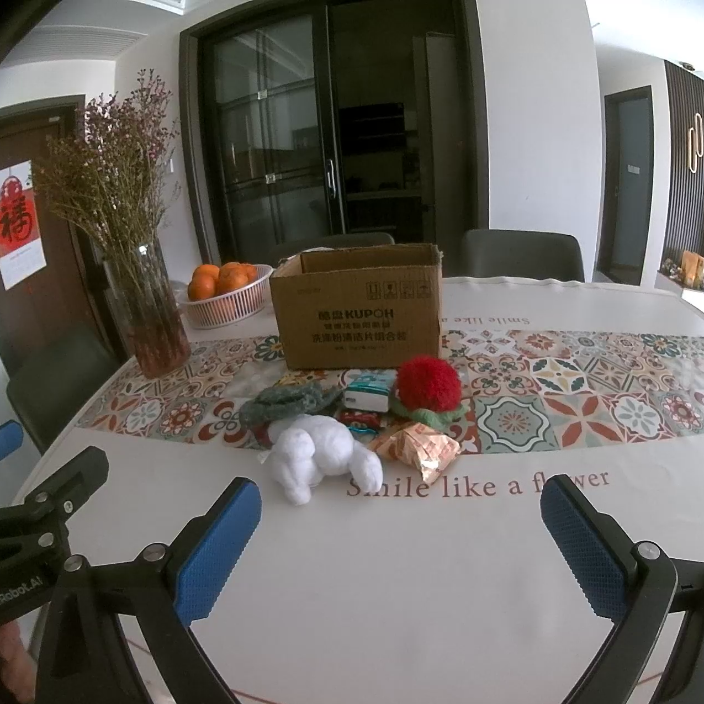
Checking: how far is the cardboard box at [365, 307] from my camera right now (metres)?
About 0.440m
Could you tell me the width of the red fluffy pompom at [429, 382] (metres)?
About 0.074m
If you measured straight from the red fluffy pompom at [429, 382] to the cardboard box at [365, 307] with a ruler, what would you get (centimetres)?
About 14.2cm
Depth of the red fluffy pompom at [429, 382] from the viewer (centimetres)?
About 37.1cm
